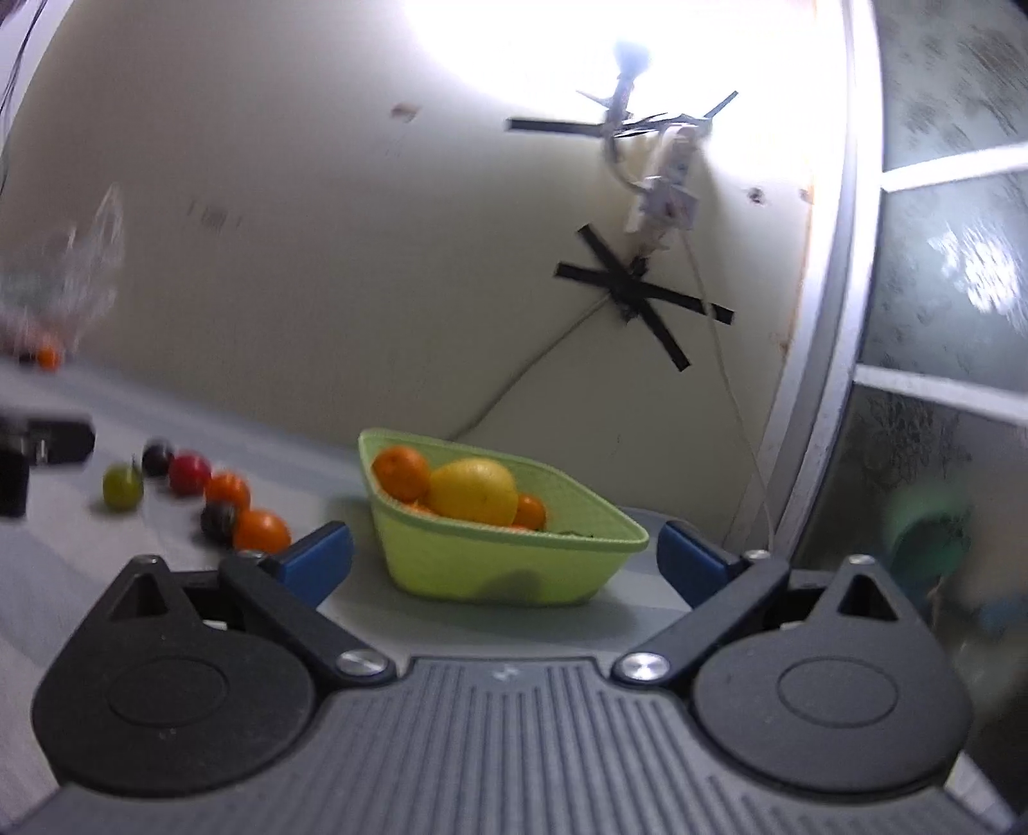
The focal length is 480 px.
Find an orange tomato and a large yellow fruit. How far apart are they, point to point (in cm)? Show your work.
Orange tomato: pixel (401, 471), depth ≈ 27.2 cm
Large yellow fruit: pixel (469, 488), depth ≈ 28.3 cm
Difference in the image plane ≈ 4.0 cm
Depth difference = 28.3 − 27.2 = 1.1 cm
Total distance = √(difference in the image plane² + depth difference²) = √(4.0² + 1.1²) = 4.1 cm
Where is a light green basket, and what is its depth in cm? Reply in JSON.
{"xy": [434, 555], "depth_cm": 22.4}
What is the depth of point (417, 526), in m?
0.21
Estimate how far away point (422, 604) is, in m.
0.23
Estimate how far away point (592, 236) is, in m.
0.51
